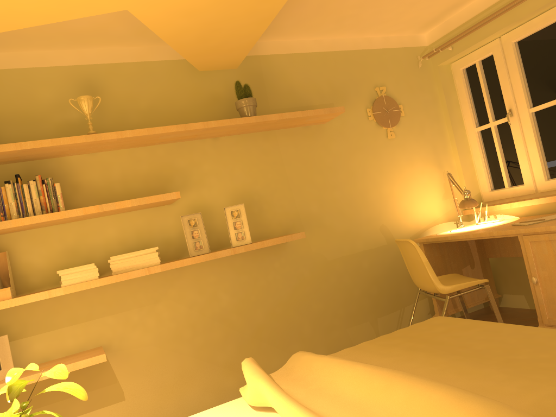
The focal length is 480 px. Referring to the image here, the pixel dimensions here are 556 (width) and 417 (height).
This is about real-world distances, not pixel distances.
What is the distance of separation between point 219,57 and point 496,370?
7.59 ft

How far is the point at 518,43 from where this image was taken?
11.8 feet

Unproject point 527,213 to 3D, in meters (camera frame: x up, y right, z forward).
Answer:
(-0.03, 1.87, 3.60)

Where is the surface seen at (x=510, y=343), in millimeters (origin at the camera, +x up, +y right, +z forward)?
(-508, 873, 1807)

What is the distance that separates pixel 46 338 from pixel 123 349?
0.43m

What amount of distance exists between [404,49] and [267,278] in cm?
228

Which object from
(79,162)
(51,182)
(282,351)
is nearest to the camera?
(51,182)

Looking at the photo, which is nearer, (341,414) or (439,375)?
(341,414)

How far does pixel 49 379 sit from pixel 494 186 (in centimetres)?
355

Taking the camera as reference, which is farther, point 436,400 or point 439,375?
point 439,375

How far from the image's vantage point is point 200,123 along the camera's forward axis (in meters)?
2.97

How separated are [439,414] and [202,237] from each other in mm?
1994

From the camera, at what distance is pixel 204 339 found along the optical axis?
3.12m

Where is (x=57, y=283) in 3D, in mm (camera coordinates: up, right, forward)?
(-437, -1291, 2817)

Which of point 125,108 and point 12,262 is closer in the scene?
point 12,262

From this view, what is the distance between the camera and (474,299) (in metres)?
3.83

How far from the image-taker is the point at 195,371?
3.07 meters

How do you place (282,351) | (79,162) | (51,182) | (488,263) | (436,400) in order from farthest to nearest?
(488,263), (282,351), (79,162), (51,182), (436,400)

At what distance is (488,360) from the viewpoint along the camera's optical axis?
1.69 metres

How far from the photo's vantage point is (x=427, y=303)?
3.85 metres

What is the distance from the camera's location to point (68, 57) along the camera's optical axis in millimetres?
2995

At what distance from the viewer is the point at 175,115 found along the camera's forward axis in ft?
10.6

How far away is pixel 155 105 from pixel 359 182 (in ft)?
5.32
